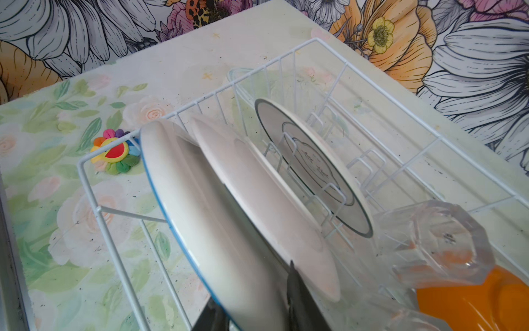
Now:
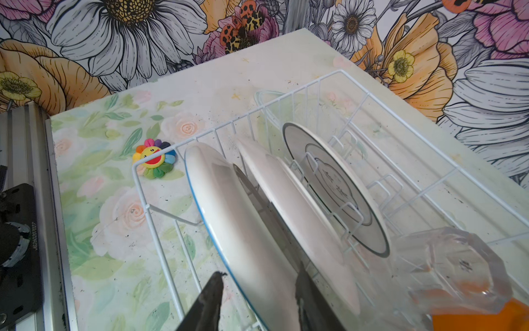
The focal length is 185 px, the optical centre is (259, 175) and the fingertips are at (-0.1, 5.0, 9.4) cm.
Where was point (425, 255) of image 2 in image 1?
[409, 231]
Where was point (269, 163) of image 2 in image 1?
[237, 150]
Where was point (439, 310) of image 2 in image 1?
[424, 284]
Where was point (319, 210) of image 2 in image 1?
[294, 197]
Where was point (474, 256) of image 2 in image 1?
[457, 227]
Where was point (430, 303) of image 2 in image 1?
[415, 278]
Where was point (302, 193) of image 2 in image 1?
[275, 180]
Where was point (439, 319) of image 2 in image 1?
[423, 291]
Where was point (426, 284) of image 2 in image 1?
[410, 261]
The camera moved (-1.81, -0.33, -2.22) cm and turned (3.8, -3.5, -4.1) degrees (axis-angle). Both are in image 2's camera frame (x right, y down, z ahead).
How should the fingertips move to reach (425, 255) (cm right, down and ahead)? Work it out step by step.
Same point in image 1: (409, 231)
Lens distortion: small
With the camera's turn undone = (409, 231) rotated by (-3.8, 3.5, 4.1) degrees = (428, 260)
Shift in y = 260 - 255 = 5 px, too small to triangulate
Depth by eye ≈ 17.7 cm
Right of the camera ≈ 16.0 cm
Down from the camera ≈ 7.2 cm
From the fingertips = (right, down, depth) - fingertips = (16.0, 7.2, 17.7) - (-0.1, 5.0, 9.4) = (16.1, 2.2, 8.3) cm
If I closed now, would that point be between the fingertips? no
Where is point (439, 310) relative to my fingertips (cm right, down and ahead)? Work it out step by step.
Same point in image 1: (424, 284)
Lens distortion: small, but non-square pixels can throw off triangulation
Depth by eye ≈ 18.3 cm
Right of the camera ≈ 18.0 cm
Down from the camera ≈ 12.5 cm
From the fingertips = (right, down, depth) - fingertips = (18.0, 12.5, 18.3) - (-0.1, 5.0, 9.4) = (18.1, 7.5, 8.9) cm
If I closed now, would that point be between the fingertips? no
